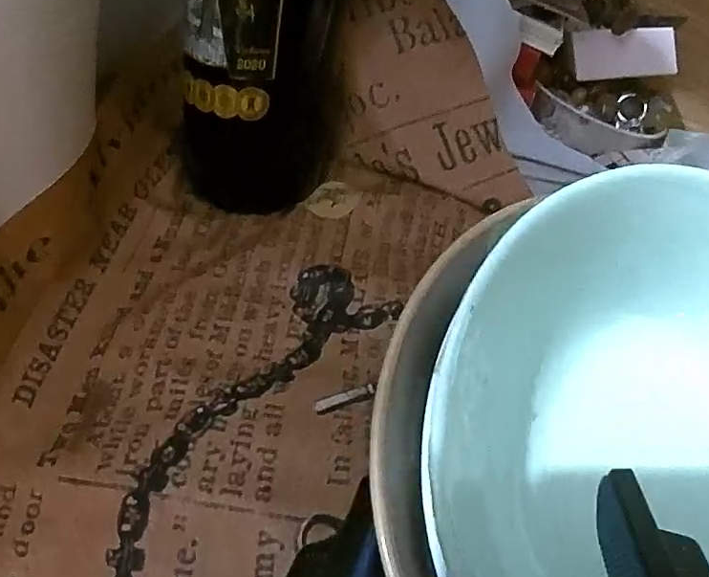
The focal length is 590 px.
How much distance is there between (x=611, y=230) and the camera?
13.9 cm

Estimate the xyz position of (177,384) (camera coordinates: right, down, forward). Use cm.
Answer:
(-6.1, 3.0, 19.0)

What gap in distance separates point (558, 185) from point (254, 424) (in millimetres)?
230

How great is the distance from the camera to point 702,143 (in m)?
0.358

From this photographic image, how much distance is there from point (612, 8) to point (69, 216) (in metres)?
0.335

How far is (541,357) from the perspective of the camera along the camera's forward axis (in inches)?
5.67

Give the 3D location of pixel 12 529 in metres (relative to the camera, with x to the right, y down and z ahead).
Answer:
(-0.109, 0.067, 0.146)

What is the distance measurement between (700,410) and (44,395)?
21.7 centimetres

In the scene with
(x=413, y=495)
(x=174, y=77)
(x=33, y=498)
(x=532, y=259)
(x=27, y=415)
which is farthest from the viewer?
(x=174, y=77)

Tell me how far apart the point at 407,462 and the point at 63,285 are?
183 mm

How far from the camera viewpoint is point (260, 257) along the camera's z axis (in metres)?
0.239

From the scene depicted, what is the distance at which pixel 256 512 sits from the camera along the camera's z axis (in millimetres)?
157

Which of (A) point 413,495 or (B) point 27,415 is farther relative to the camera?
(B) point 27,415

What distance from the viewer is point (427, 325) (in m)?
0.116

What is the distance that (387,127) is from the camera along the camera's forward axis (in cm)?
28.1

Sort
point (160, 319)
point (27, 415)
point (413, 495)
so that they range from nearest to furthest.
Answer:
point (413, 495) < point (27, 415) < point (160, 319)

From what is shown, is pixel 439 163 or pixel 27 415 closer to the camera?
pixel 27 415

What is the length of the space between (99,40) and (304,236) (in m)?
0.158

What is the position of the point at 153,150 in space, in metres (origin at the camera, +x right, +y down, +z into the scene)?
(-0.101, -0.067, 0.273)

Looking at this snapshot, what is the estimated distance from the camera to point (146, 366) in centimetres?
19.6

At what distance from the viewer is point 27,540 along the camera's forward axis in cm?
14.4

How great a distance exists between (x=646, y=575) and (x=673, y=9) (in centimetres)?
43.2
